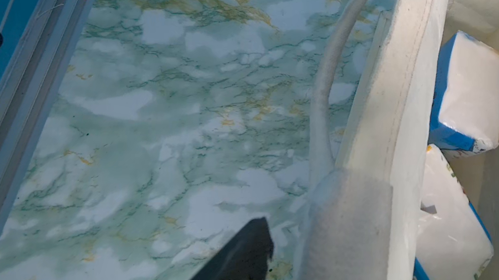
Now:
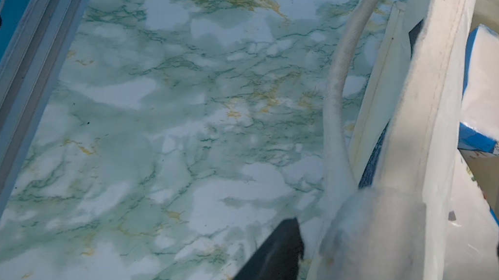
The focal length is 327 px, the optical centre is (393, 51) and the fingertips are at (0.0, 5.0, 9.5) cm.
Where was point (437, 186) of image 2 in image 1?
[407, 172]
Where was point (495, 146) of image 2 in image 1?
[474, 144]
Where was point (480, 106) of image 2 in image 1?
[459, 107]
